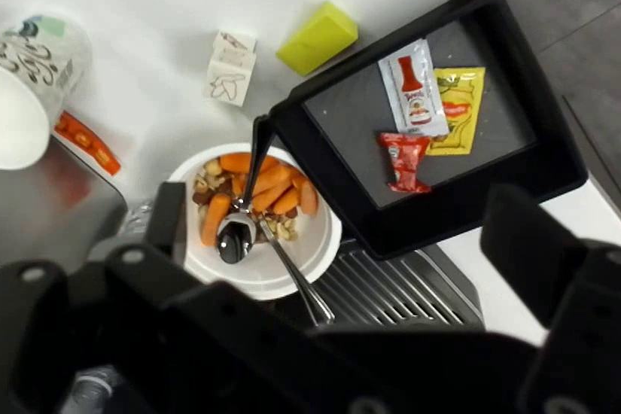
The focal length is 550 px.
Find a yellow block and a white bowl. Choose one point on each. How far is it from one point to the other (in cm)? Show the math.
Yellow block: at (318, 37), depth ~ 40.7 cm
White bowl: at (251, 270), depth ~ 50.8 cm
Difference in the image plane ~ 20.0 cm
Depth difference = 50.8 - 40.7 = 10.1 cm
Straight-line distance = sqrt(difference in the image plane**2 + depth difference**2) = sqrt(20.0**2 + 10.1**2) = 22.4 cm
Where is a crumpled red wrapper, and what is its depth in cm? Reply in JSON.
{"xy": [406, 162], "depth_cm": 43.9}
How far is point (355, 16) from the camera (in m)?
0.408
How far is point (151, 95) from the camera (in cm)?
47.9
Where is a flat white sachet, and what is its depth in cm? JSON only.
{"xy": [413, 88], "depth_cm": 41.2}
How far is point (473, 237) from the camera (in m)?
0.503
